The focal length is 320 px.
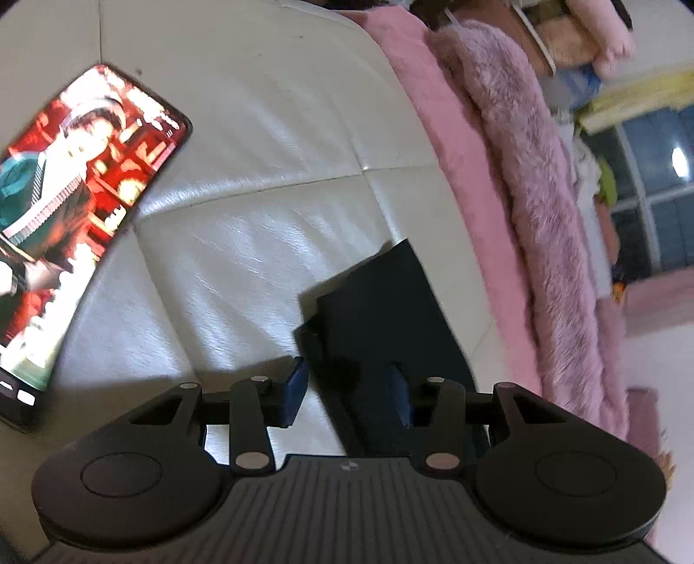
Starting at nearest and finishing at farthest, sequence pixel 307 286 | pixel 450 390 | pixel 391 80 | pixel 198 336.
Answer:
pixel 450 390 < pixel 198 336 < pixel 307 286 < pixel 391 80

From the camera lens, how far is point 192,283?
0.435 ft

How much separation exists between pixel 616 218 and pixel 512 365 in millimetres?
2711

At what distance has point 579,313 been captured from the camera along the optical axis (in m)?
0.38

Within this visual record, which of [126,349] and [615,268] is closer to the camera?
[126,349]

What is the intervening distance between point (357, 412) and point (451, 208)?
251 millimetres

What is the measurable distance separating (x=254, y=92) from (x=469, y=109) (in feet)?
1.03

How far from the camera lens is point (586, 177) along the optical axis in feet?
5.08

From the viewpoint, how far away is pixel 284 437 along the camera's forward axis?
0.491 feet

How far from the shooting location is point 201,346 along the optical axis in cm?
13.0

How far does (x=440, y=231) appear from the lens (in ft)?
0.99

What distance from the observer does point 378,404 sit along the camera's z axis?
179 mm

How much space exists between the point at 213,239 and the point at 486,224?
33.4cm

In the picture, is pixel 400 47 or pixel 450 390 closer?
pixel 450 390

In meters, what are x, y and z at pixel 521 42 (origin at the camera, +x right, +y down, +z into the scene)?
(0.868, -1.233, 1.078)

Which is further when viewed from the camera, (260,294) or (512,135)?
(512,135)

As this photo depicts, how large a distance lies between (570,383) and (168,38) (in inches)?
24.60

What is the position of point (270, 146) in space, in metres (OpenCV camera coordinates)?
(-0.046, -0.085, 0.176)

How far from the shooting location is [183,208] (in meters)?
0.13

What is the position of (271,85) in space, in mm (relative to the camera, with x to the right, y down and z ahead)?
(-52, -139, 185)

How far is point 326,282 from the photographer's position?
0.619ft

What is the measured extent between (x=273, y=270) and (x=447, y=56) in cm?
41.7

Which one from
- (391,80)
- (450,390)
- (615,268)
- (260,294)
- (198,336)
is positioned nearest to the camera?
(450,390)
